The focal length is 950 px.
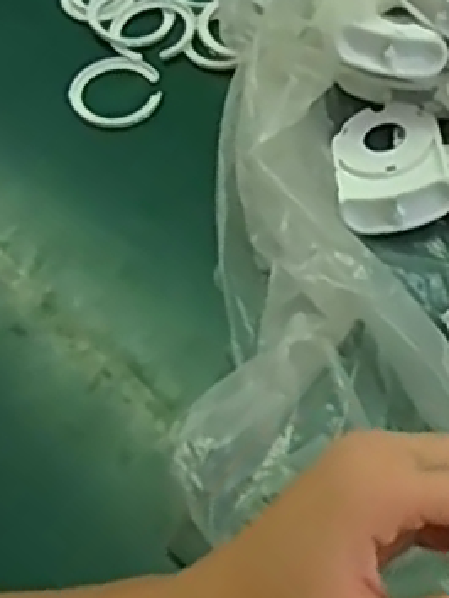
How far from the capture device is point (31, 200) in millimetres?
508

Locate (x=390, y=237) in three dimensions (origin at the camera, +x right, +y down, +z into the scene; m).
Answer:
(0.085, -0.031, 0.484)

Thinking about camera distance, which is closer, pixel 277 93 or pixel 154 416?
pixel 154 416

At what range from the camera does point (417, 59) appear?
18.75 inches

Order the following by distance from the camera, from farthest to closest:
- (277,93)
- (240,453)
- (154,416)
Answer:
1. (277,93)
2. (154,416)
3. (240,453)

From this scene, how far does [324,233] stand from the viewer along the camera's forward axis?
1.404ft

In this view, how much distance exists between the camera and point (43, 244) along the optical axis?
492mm

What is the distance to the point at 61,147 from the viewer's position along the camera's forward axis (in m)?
0.528

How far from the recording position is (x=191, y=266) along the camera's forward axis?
47.6 centimetres

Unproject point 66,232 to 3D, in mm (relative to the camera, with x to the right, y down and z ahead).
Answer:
(-80, -35, 496)

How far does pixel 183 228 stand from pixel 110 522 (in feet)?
0.503

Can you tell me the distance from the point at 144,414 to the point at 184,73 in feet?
0.718

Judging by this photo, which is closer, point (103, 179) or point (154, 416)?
point (154, 416)

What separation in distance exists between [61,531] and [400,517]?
0.579 ft

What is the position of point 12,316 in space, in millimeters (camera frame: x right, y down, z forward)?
(-100, 7, 468)

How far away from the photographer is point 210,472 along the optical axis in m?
0.377

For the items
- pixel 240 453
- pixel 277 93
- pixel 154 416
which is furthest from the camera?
pixel 277 93

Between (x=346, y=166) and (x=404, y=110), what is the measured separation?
0.049 meters

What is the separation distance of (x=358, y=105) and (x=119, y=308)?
17.8 cm

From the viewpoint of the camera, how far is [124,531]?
0.402 m

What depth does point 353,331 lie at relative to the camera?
43.6cm

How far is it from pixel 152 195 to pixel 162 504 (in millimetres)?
169

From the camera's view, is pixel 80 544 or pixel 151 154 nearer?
pixel 80 544
